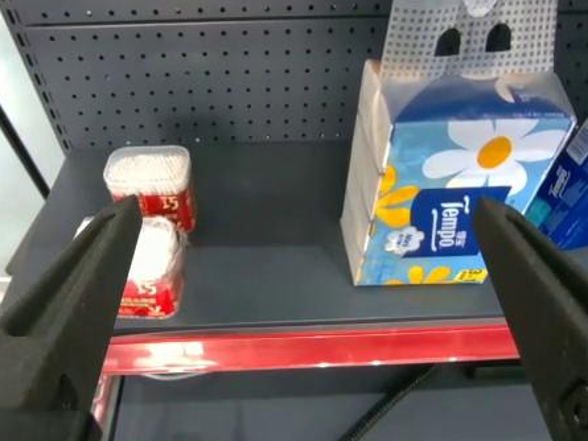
Estimate the camera's range to the spot at (332,227).
A. 0.510 m
B. 0.302 m
-> A
Along the viewing direction, how far away is the spot at (194,336)?
A. 0.236 m
B. 0.726 m
C. 0.414 m
D. 0.135 m
-> C
Tell me which of the spot at (504,341) and the spot at (582,11) sits nearer to the lens.
A. the spot at (504,341)
B. the spot at (582,11)
-> A
Can you tell if the spot at (1,46) is more than 4 m away from the camera?
A. No
B. Yes
-> A
Checking: how far is the spot at (582,11) from the spot at (332,227)?
A. 0.703 m
B. 0.382 m
-> B
Give me the direct distance from the spot at (504,341) to the spot at (175,98).
A. 2.272 m
B. 1.037 m
C. 4.979 m
D. 0.473 m
-> D
Need depth of the spot at (316,174) from the camera.
A. 0.186 m
B. 0.326 m
C. 0.106 m
D. 0.572 m
-> D
Give the depth of the spot at (175,98) relative to the camera.
A. 0.843 m
B. 0.558 m
-> B
